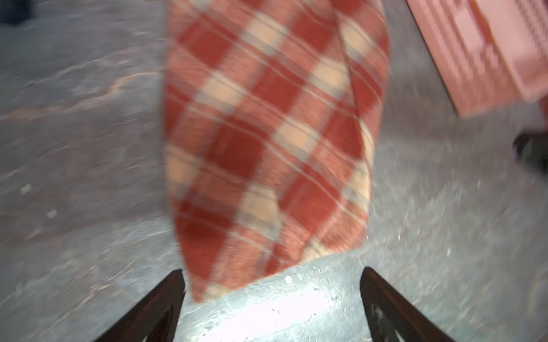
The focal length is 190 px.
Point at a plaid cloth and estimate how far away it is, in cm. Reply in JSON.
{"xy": [276, 73], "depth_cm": 23.2}
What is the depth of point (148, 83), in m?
0.216
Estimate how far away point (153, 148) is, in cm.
20.6
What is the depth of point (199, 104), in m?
0.208
